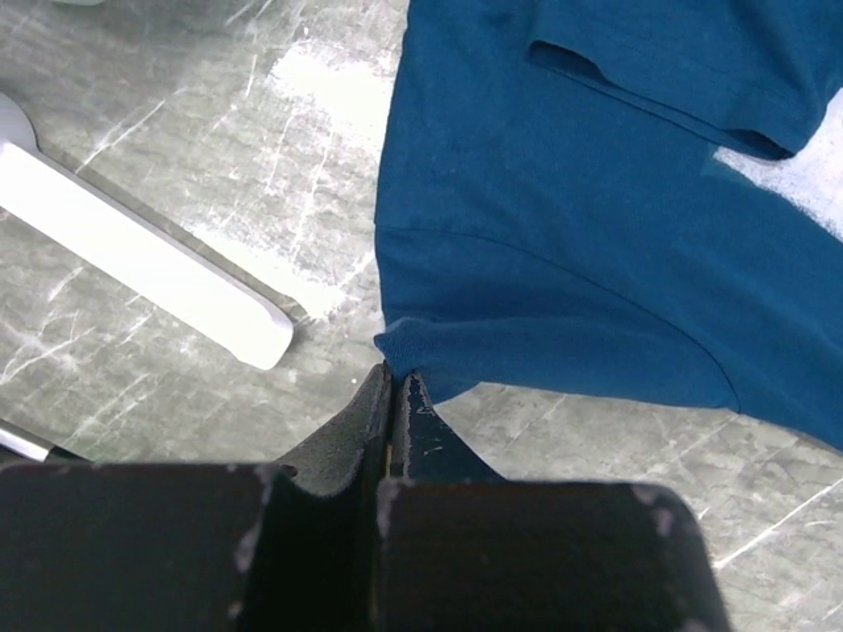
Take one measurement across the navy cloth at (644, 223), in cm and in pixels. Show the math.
Actual size ≈ 23.4 cm
Endpoints: (376, 223), (818, 223)
Size in pixels = 818 − 376 = 442 px
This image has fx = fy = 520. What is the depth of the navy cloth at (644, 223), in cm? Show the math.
Depth = focal length × actual size ÷ size in pixels = 520 × 23.4 ÷ 442 = 27.5 cm
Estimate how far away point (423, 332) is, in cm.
20.4
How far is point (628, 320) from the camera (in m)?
0.28
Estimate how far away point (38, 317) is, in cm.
27.9
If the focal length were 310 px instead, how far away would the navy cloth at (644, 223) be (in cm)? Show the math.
Depth = focal length × actual size ÷ size in pixels = 310 × 23.4 ÷ 442 = 16.4 cm
